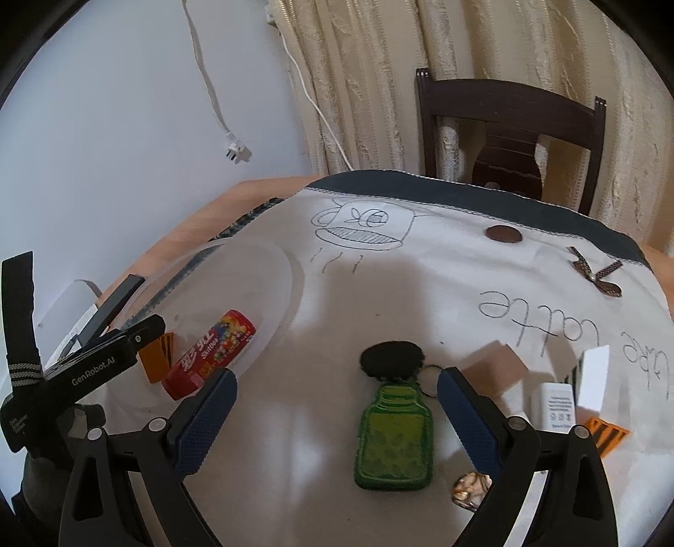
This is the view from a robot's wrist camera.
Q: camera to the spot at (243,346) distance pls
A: 19.4 cm
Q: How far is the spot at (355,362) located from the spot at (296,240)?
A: 18.8 cm
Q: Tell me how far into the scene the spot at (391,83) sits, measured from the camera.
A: 42.1 cm
